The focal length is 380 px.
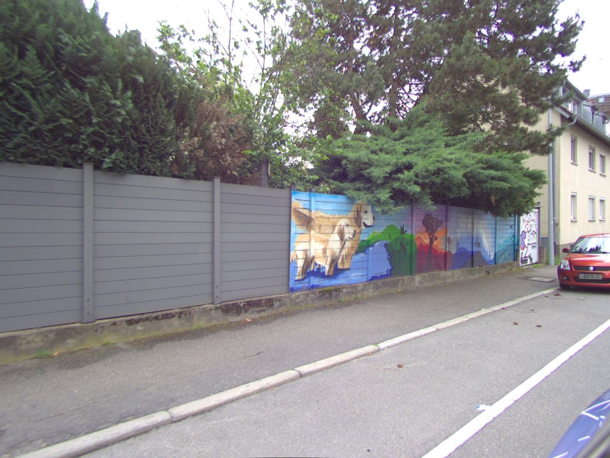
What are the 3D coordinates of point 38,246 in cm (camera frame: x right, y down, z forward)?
(-306, 19, 423)

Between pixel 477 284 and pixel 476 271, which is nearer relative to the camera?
pixel 477 284

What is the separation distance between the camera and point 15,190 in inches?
159

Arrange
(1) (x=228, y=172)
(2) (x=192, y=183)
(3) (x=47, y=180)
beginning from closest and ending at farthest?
(3) (x=47, y=180) < (2) (x=192, y=183) < (1) (x=228, y=172)

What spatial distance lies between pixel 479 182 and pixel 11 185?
895 centimetres

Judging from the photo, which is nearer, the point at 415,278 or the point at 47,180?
the point at 47,180

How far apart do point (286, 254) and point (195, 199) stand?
200 cm

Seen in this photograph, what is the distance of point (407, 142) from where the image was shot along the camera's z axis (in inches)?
348

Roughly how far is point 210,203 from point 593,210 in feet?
80.4

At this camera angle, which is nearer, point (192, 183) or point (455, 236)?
point (192, 183)

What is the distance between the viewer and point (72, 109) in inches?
169

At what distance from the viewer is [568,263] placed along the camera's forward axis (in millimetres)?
10553

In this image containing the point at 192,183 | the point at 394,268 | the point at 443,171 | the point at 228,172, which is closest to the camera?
the point at 192,183

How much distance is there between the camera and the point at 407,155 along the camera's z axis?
8209 millimetres

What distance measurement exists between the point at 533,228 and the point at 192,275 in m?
15.4

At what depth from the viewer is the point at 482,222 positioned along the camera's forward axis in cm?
1250

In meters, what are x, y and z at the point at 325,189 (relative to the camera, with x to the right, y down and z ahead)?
(0.44, -0.84, 8.34)

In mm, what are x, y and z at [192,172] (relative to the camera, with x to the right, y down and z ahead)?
(-1784, -857, 5918)

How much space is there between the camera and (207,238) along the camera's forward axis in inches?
223

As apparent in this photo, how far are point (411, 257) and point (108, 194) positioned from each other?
23.6ft

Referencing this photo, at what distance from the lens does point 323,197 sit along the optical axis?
24.5 feet

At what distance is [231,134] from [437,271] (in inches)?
274

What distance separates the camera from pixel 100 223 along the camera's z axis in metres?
4.64
